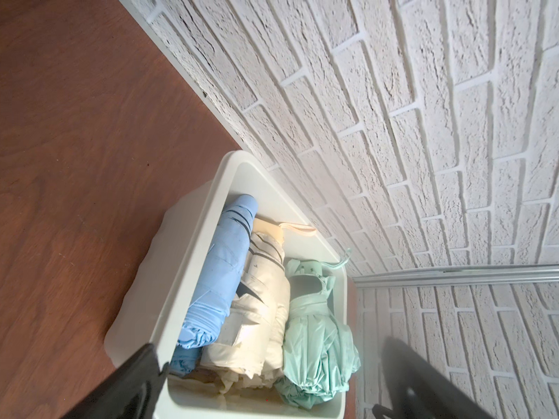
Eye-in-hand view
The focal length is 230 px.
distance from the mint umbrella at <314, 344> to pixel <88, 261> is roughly twenty-seven centimetres
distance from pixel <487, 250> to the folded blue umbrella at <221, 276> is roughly seventy-eight centimetres
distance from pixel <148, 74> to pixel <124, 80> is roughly four centimetres
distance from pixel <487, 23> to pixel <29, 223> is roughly fifty-five centimetres
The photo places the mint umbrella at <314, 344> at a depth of thirty centimetres.
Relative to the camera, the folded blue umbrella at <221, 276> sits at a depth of nineteen centimetres.
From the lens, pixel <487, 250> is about sixty-six centimetres away.
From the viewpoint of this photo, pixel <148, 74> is thirty-four centimetres away.
